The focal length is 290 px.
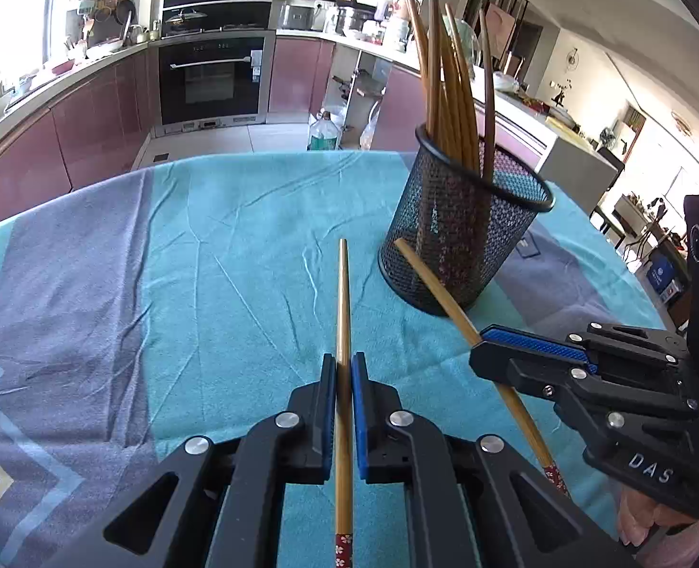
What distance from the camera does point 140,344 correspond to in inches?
4.94

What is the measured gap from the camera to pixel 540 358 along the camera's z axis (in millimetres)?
95

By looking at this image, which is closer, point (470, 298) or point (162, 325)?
point (162, 325)

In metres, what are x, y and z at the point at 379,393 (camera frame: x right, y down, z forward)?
(0.010, 0.038, 0.096)

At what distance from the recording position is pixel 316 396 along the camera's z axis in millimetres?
92

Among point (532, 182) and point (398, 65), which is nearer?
point (532, 182)

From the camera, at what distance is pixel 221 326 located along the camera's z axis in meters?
0.146

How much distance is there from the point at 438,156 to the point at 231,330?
134 millimetres

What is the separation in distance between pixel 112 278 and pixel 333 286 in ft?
0.482

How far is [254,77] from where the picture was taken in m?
1.619

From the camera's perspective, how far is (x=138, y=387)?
4.39 inches

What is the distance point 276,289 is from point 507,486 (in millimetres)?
151

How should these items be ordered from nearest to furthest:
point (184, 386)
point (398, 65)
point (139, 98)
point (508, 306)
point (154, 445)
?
point (154, 445) → point (184, 386) → point (508, 306) → point (398, 65) → point (139, 98)

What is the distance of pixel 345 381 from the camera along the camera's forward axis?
0.113 metres

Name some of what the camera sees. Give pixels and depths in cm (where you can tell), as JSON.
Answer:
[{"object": "water bottle", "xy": [324, 132]}, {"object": "bamboo chopstick", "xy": [343, 308], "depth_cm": 13.8}, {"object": "oven", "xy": [211, 79], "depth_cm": 149.8}, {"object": "black mesh cup", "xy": [462, 237]}]

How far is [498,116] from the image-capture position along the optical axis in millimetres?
624

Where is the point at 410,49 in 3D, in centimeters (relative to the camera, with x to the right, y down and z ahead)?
(30.8, -114.8, 107.8)

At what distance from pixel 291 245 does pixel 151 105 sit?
7.151 ft
